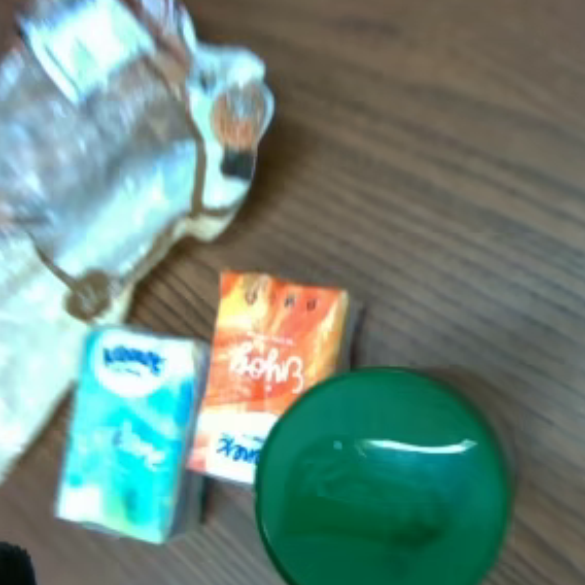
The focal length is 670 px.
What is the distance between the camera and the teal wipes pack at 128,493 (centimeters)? 24.3cm
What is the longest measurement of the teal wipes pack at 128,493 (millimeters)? 73mm
